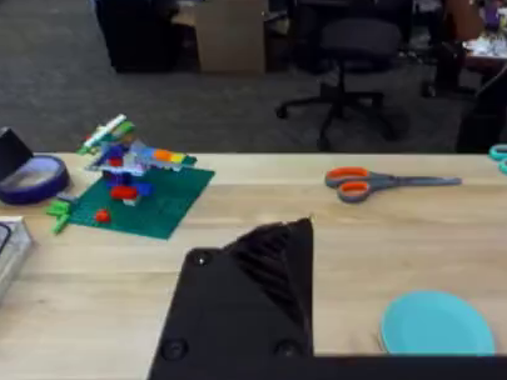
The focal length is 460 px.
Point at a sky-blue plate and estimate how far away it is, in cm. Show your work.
Pixel: (432, 324)
Edge pixels: (382, 323), (485, 323)
Size in the image = 485 − 382 = 103 px
True size ≈ 11.0 cm
Distance = focal length × true size / size in the image = 460 × 11.0 / 103 = 49.1 cm
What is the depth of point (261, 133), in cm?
260.5
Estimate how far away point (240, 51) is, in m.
3.170
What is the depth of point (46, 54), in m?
3.565
